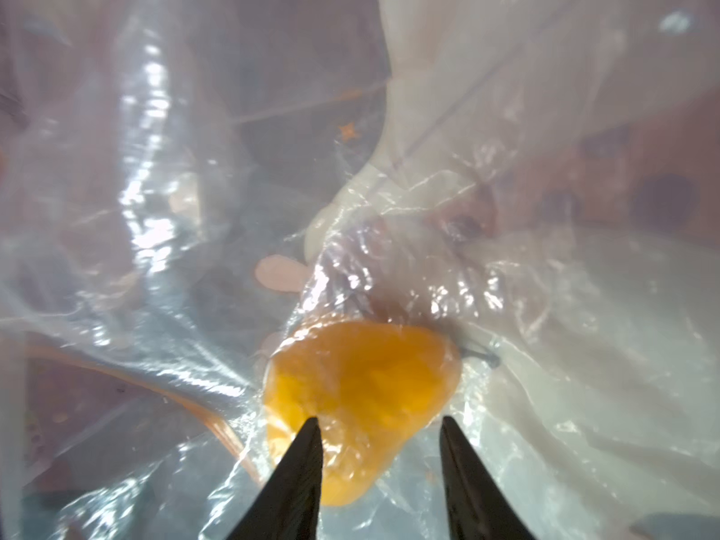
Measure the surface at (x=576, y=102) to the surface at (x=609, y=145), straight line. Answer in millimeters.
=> 18
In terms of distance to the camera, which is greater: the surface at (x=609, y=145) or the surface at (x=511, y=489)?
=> surface at (x=511, y=489)
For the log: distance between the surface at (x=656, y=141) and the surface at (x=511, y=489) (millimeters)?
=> 152
